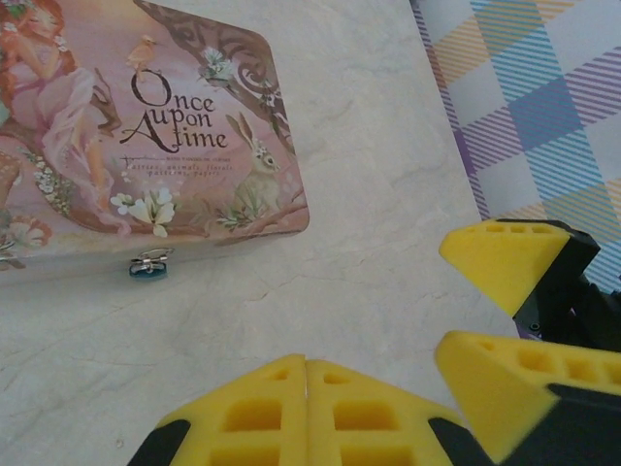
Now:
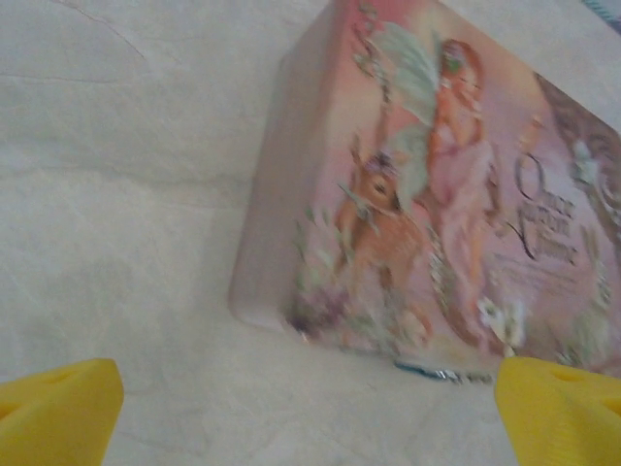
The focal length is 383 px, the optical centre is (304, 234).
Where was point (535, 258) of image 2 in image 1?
[174, 151]
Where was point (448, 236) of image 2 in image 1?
[54, 154]
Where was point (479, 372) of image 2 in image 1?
[129, 251]
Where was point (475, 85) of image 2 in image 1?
[54, 23]
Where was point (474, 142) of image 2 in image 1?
[67, 71]
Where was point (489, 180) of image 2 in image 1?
[97, 99]
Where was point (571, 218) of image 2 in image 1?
[213, 112]
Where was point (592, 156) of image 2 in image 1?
[227, 57]
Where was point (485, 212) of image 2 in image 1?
[98, 126]
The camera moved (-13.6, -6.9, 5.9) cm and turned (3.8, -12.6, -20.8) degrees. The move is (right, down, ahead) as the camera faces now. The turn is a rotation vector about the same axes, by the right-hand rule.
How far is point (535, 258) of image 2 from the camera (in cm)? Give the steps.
Same point in image 1: (174, 151)
Lens distortion: small
Without the rotation = (174, 151) rotated by (-3.8, 12.6, 20.8) degrees = (293, 156)
Shift in x = 293 - 535 = -242 px
Pixels from centre = 293 - 304 = -11 px
Depth = (focal length * move right - pixels from centre * move ahead) / shift = (383 * (-13.6) - (-11) * 5.9) / (-242) = (-5208.8 - (-64.9)) / (-242) = -5143.9 / (-242) = 21.3 cm
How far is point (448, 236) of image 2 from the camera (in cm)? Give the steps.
Same point in image 1: (54, 154)
Lens distortion: small
Without the rotation = (54, 154) rotated by (-3.8, 12.6, 20.8) degrees = (196, 126)
Shift in x = 196 - 448 = -252 px
Pixels from centre = 196 - 304 = -108 px
Depth = (focal length * move right - pixels from centre * move ahead) / shift = (383 * (-13.6) - (-108) * 5.9) / (-252) = (-5208.8 - (-637.2)) / (-252) = -4571.6 / (-252) = 18.1 cm
